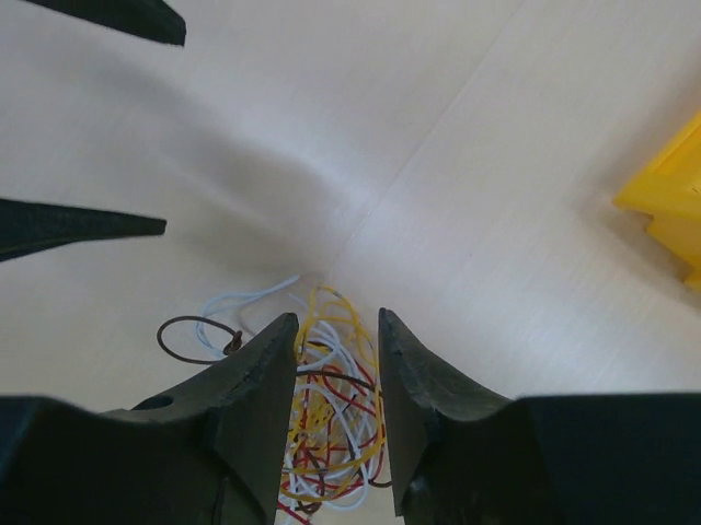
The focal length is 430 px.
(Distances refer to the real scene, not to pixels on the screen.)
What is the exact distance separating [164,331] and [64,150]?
129 millimetres

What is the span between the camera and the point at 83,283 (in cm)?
24.8

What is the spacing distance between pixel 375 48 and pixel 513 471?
0.245 m

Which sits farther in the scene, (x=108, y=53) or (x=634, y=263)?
(x=108, y=53)

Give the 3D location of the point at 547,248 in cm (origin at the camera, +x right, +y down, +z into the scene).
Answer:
(9.7, -0.8, 21.4)

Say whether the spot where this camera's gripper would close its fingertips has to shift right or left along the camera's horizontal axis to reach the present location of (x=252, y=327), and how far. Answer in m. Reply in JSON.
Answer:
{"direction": "left", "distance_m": 0.048}

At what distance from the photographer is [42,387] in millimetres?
246

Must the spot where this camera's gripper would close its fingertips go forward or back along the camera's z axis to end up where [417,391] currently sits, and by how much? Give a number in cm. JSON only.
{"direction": "back", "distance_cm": 7.0}

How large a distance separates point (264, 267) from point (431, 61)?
0.142 metres

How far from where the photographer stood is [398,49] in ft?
0.768

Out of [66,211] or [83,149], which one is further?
[83,149]

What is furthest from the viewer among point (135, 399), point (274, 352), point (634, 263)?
point (135, 399)

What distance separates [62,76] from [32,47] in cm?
3.0

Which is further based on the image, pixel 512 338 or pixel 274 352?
pixel 512 338

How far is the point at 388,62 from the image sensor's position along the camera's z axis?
234mm

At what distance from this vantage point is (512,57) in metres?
0.225

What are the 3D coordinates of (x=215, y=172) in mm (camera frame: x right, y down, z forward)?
(-77, -52, 243)

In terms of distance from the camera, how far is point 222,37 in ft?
0.820

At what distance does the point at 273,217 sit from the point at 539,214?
5.44 inches

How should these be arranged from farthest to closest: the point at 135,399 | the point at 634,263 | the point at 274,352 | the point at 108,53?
1. the point at 108,53
2. the point at 135,399
3. the point at 634,263
4. the point at 274,352

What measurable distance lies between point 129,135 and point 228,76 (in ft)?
0.224

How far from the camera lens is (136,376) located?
0.239m

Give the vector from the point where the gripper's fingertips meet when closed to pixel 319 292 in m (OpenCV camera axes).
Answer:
(-0.012, -0.005, 0.079)

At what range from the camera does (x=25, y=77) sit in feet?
0.874

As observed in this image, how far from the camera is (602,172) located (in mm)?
214

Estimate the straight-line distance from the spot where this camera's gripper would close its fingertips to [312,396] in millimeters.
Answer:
86

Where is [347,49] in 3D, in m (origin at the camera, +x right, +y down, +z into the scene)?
(-0.003, -0.120, 0.238)
